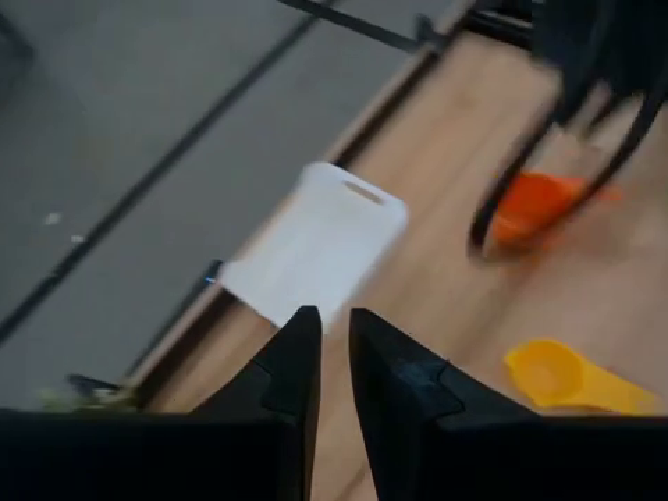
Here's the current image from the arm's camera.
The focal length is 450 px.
Measured in the wrist cam image, the yellow cup at (562, 382)'s vertical distance from the end effector's aim line is 22.0 cm down.
The left-right offset of the yellow cup at (562, 382) with respect to the end effector is 25.4 cm right.
The forward offset of the yellow cup at (562, 382) from the gripper's fingertips along the gripper's pointing direction is 28.6 cm.
